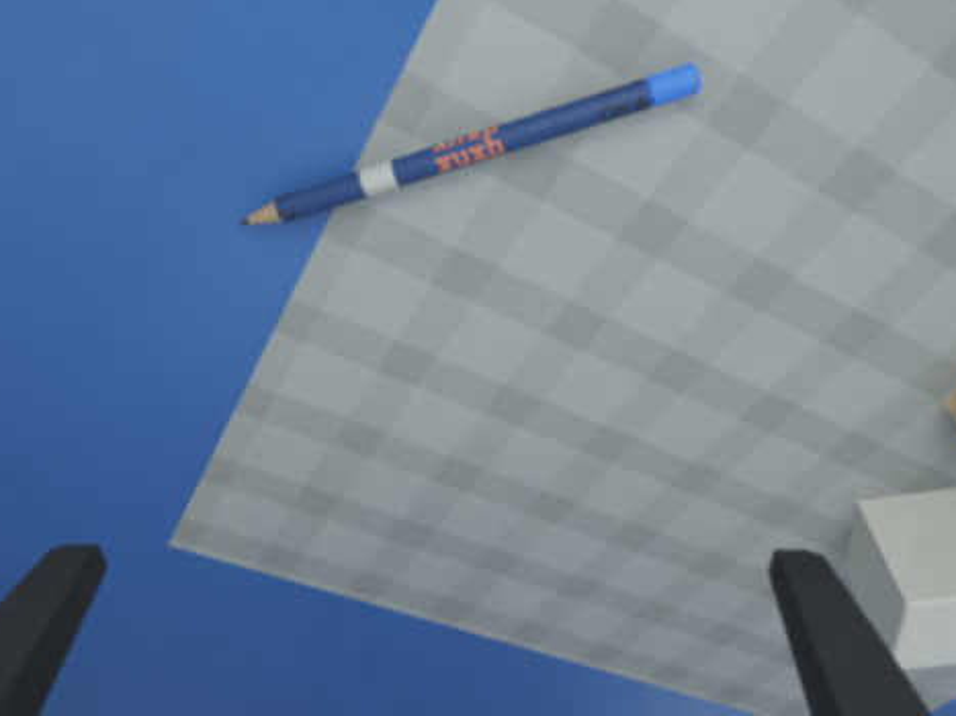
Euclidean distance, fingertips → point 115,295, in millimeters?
~168 millimeters
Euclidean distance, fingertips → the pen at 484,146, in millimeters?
~118 millimeters
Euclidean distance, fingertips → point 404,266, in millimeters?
~131 millimeters
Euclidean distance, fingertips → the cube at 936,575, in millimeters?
~232 millimeters
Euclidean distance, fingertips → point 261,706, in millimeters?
~343 millimeters
